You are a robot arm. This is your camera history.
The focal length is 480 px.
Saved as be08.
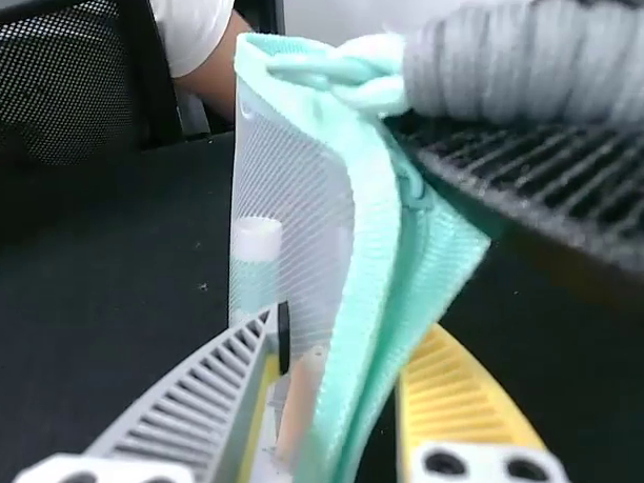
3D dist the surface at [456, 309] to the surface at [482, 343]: 3.0 centimeters
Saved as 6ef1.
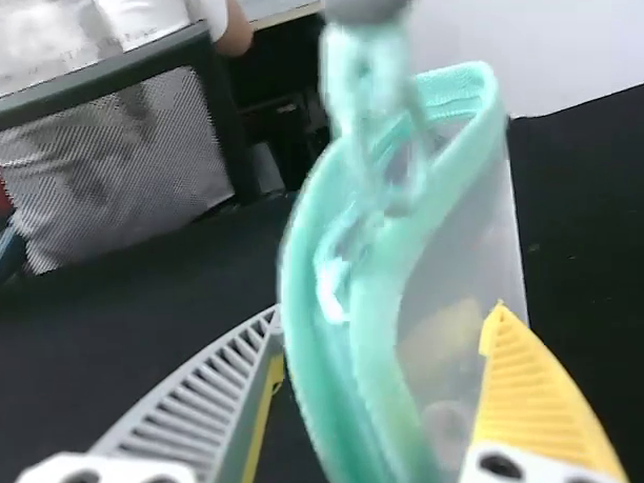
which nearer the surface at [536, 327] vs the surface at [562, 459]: the surface at [562, 459]
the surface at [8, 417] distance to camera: 35.7 centimeters
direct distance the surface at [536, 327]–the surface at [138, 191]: 49.4 centimeters
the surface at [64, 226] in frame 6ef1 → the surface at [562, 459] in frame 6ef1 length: 64.7 centimeters
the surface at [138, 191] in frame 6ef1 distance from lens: 61.5 centimeters
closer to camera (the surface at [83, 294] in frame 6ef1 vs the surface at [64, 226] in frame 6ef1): the surface at [83, 294] in frame 6ef1
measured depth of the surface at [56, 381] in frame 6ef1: 37.7 centimeters
